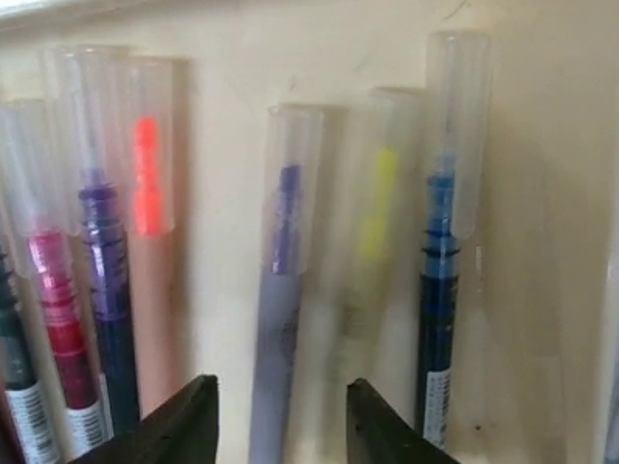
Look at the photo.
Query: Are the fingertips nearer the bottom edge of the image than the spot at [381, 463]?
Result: No
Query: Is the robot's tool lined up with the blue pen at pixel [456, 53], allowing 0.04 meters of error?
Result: No
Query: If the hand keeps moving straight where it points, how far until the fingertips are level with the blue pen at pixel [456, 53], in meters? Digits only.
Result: 0.045
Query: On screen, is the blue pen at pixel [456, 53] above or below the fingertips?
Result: Above
